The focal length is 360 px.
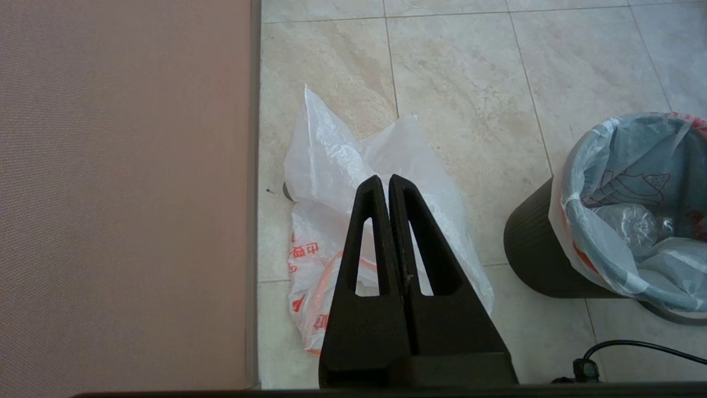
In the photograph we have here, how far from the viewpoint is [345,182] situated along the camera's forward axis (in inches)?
21.77

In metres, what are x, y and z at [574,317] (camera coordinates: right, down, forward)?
(0.416, 0.215, 0.665)

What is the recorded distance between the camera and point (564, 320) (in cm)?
66.4

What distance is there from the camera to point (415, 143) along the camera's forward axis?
71.3 centimetres

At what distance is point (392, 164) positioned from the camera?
0.677m

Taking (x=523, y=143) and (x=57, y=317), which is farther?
(x=523, y=143)

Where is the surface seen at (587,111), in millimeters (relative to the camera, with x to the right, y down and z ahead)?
(524, -202, 791)

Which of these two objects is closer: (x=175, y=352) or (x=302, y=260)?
(x=175, y=352)

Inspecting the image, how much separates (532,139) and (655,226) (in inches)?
13.06

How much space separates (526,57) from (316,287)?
2.370 ft

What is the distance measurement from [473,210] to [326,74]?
446mm

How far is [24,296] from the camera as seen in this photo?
0.208 m

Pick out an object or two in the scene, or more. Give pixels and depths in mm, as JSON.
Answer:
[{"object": "new bag", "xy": [331, 160], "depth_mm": 558}, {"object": "bin", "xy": [533, 249], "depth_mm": 568}]

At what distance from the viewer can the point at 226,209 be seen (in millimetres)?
531

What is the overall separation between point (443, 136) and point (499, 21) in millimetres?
361

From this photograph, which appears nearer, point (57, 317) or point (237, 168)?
point (57, 317)

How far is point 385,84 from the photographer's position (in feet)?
2.684

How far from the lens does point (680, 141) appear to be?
0.438 meters
